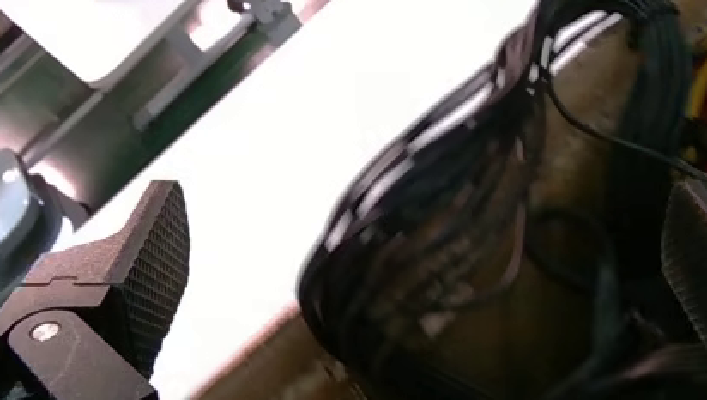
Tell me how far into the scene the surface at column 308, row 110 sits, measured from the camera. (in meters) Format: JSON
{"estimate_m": 0.755}
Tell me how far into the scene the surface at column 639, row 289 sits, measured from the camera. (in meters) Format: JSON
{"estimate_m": 0.193}
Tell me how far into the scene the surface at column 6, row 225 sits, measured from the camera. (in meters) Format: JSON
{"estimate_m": 1.708}
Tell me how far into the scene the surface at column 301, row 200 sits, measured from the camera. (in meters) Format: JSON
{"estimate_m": 0.675}
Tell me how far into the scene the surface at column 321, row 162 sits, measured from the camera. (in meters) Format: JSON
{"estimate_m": 0.696}
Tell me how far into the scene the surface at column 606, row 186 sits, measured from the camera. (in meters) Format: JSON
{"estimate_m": 0.192}
